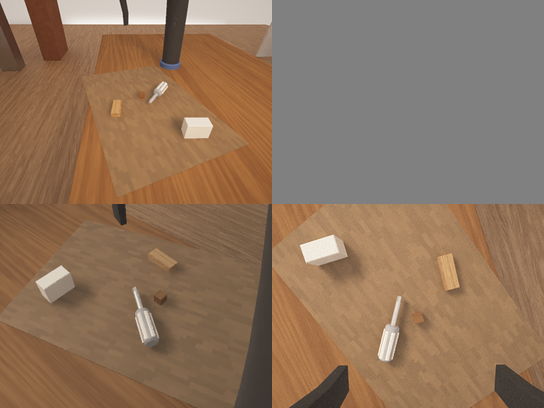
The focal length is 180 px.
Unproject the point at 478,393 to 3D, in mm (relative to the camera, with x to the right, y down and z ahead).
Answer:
(139, 172, 356)

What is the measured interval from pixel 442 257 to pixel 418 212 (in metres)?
0.090

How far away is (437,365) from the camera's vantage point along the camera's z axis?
350 mm

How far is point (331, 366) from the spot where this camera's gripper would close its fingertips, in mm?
278

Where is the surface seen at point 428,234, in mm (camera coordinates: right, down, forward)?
(35, -127, 322)

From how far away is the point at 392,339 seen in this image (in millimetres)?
317

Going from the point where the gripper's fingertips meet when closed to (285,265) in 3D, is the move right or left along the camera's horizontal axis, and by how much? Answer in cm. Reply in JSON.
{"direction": "left", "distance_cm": 23.5}

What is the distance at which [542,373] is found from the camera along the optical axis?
1.002 m

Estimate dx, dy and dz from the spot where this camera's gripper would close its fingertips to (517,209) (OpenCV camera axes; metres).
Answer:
(0.534, -0.534, 0.770)

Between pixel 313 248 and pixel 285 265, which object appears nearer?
pixel 313 248

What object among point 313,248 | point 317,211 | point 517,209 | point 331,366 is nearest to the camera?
point 313,248

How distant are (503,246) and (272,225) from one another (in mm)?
960

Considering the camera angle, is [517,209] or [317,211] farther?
[517,209]

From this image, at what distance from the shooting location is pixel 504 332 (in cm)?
34.1

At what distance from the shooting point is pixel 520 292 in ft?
3.122

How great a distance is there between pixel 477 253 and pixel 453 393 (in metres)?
0.270

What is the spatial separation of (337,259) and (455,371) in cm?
30.4

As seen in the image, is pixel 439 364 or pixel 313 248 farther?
pixel 439 364

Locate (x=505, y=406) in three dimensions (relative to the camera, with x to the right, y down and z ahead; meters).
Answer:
(0.194, 0.201, 0.361)

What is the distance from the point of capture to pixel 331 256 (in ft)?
0.955

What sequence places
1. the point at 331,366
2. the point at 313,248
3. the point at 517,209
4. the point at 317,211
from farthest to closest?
the point at 517,209 → the point at 331,366 → the point at 317,211 → the point at 313,248

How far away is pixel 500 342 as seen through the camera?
34.4 cm

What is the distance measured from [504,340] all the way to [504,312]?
5.4 cm

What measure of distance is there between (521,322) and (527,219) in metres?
0.832

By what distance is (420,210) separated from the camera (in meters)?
0.317

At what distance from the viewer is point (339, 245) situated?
0.298 m

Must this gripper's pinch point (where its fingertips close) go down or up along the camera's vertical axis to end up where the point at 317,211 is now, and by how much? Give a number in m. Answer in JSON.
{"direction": "up", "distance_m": 0.221}
